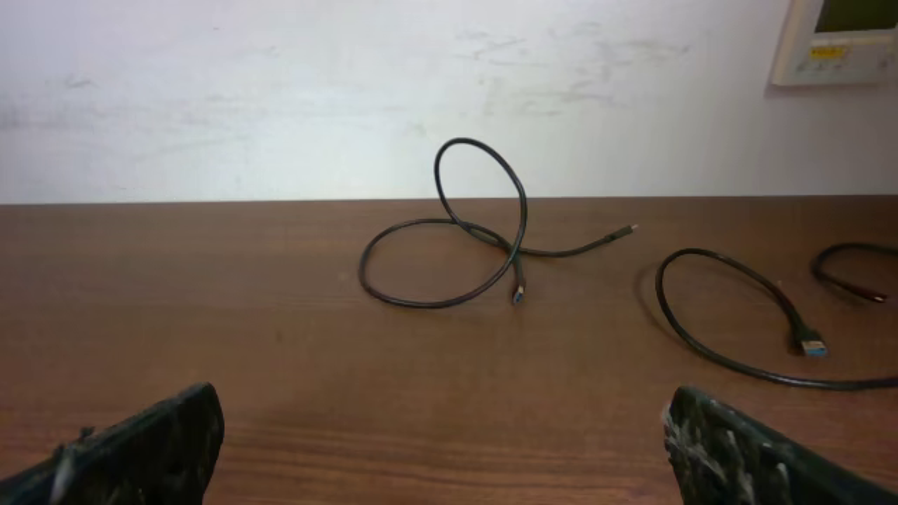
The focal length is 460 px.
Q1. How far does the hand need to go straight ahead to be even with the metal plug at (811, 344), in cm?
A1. 20.7 cm

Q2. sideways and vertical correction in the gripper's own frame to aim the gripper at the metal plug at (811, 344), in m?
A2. right by 0.271 m / down by 0.132 m

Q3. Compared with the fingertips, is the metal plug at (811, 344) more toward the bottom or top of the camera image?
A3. top

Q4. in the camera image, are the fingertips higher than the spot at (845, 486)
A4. yes

